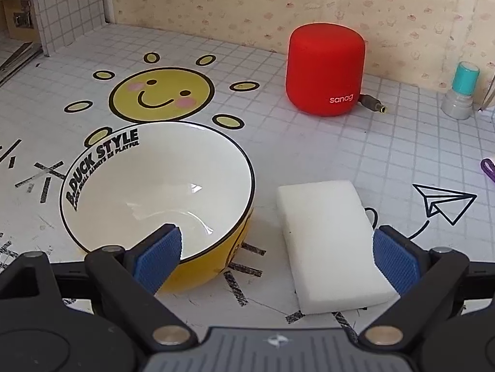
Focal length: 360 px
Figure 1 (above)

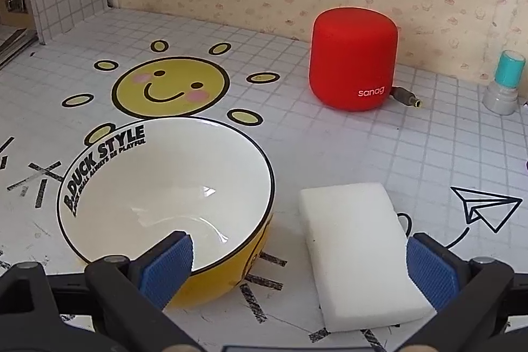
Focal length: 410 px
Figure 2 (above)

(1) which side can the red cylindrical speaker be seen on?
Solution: right
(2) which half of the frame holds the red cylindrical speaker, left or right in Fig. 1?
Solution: right
